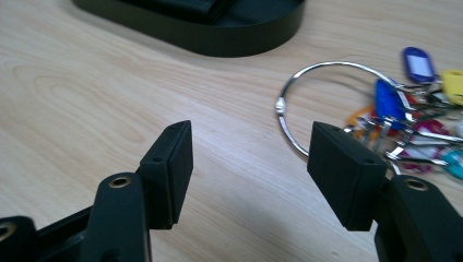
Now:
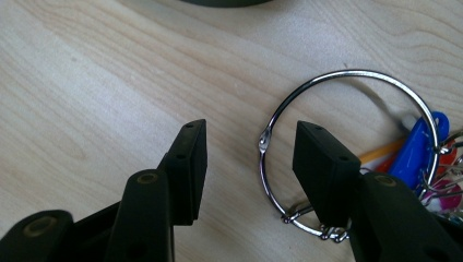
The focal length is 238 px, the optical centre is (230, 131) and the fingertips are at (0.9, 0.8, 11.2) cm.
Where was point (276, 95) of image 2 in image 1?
[280, 89]
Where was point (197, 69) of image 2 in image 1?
[226, 82]
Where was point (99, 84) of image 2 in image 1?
[161, 96]
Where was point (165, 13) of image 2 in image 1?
[205, 62]
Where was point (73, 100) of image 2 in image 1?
[141, 106]
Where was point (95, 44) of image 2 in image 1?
[162, 78]
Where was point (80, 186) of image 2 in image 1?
[133, 162]
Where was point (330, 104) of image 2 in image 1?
[317, 90]
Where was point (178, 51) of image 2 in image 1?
[214, 76]
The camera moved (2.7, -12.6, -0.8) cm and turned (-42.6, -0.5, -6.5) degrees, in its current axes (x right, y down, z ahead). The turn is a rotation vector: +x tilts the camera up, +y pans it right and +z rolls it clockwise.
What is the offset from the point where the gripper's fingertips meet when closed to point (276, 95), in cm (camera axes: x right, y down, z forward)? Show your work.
Match in image 1: (280, 89)
Lens distortion: small
Corrected for the turn = (280, 89) rotated by (42.6, 0.5, 6.5) degrees = (335, -167)
Shift in y = -167 - 95 = -262 px
Pixels from centre = -167 - 131 = -298 px
Depth = (focal length × move down - pixels from centre × move ahead) / shift = (238 × (-12.6) - (-298) × (-0.8)) / (-262) = (-2998.8 - 238.4) / (-262) = -3237.2 / (-262) = 12.4 cm
Right of the camera = (x - centre x) × depth / focal length = (276 - 230) × 12.4 / 238 = 2.4 cm
Down from the camera = (y - centre y) × depth / focal length = (95 - 131) × 12.4 / 238 = -1.9 cm
From the fingertips = (right, down, depth) - fingertips = (2.4, -1.9, 12.4) - (0.9, 0.8, 11.2) = (1.5, -2.7, 1.2) cm
Between the fingers? no
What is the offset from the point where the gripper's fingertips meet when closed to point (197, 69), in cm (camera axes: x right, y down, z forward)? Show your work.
Match in image 1: (226, 82)
Lens distortion: small
Corrected for the turn = (226, 82) rotated by (42.6, 0.5, 6.5) degrees = (251, -199)
Shift in y = -199 - 69 = -268 px
Pixels from centre = -199 - 131 = -330 px
Depth = (focal length × move down - pixels from centre × move ahead) / shift = (238 × (-12.6) - (-330) × (-0.8)) / (-268) = (-2998.8 - 264) / (-268) = -3262.8 / (-268) = 12.2 cm
Right of the camera = (x - centre x) × depth / focal length = (197 - 230) × 12.2 / 238 = -1.7 cm
Down from the camera = (y - centre y) × depth / focal length = (69 - 131) × 12.2 / 238 = -3.2 cm
From the fingertips = (right, down, depth) - fingertips = (-1.7, -3.2, 12.2) - (0.9, 0.8, 11.2) = (-2.6, -4.0, 1.0) cm
Between the fingers? no
